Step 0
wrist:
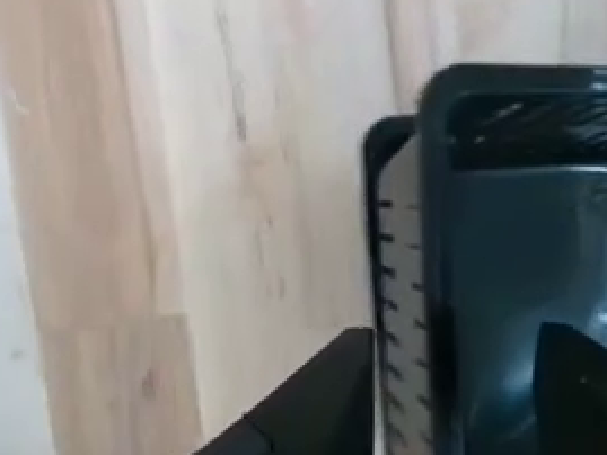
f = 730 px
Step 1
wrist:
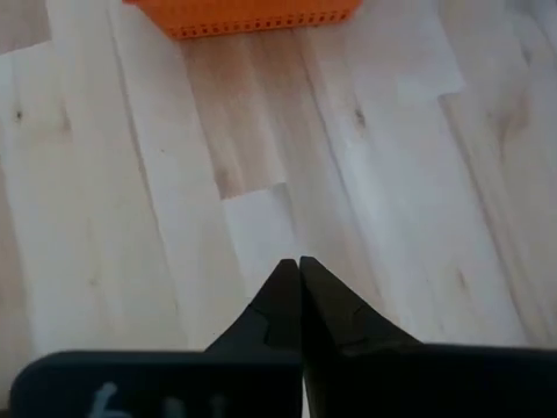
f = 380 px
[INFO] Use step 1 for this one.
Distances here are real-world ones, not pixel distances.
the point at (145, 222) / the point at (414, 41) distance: 21.5 cm
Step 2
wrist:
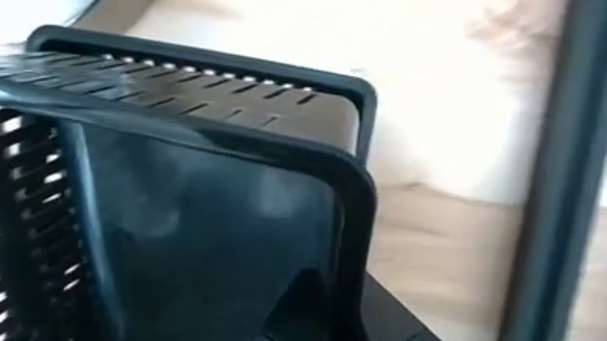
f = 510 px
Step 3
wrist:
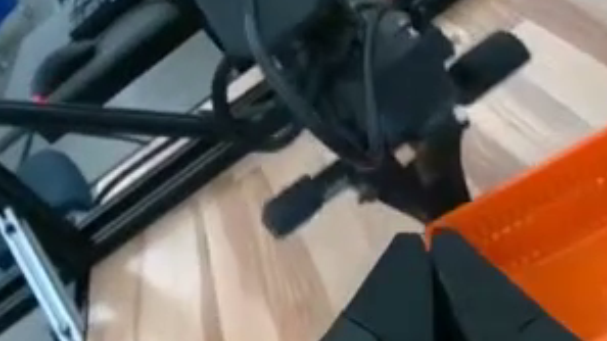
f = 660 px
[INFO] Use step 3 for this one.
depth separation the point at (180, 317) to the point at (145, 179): 19.0 cm
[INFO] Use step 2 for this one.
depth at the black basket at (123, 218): 15.7 cm
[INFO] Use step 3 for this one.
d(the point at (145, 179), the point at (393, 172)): 45.1 cm
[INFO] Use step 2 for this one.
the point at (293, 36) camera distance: 22.4 cm
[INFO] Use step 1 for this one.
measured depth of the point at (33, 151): 24.2 cm
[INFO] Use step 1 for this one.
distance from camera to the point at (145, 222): 23.6 cm
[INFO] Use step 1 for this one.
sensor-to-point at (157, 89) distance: 25.0 cm
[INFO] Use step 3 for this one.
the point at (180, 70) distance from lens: 112.4 cm
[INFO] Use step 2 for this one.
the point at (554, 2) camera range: 20.9 cm
